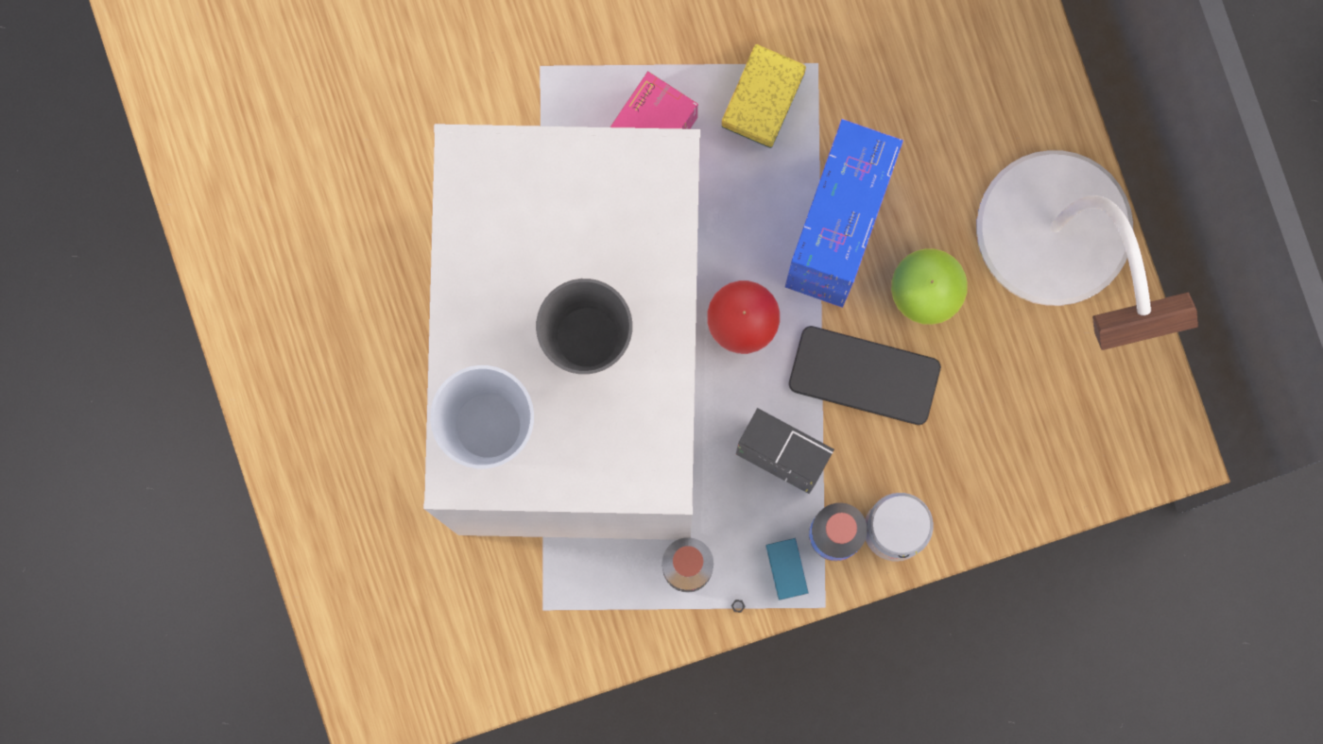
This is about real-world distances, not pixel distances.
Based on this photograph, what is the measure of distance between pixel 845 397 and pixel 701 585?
258mm

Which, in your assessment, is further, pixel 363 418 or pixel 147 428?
pixel 147 428

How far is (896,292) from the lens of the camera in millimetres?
3507

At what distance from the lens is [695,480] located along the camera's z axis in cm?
353.9

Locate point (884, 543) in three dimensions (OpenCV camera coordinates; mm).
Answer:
(222, 170, 3434)

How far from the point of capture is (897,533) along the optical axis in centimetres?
343.5

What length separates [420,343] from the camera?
3555 millimetres

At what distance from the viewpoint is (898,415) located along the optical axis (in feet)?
11.601

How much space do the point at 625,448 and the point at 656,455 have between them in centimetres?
2.8

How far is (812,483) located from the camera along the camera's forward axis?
3391 mm

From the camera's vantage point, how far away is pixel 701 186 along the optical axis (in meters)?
3.568

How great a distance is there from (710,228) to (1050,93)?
1.246ft

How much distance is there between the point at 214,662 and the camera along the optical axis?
4292mm

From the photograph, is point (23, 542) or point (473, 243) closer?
point (473, 243)

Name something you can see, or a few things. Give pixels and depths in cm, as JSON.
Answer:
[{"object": "sponge", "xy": [763, 95], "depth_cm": 354.2}, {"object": "block", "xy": [786, 568], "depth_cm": 350.6}]

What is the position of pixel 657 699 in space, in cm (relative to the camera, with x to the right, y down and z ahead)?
(-0.5, 40.6, 428.6)

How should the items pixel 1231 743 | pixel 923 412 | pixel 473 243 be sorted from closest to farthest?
pixel 473 243, pixel 923 412, pixel 1231 743

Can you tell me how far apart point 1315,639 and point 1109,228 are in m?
0.953
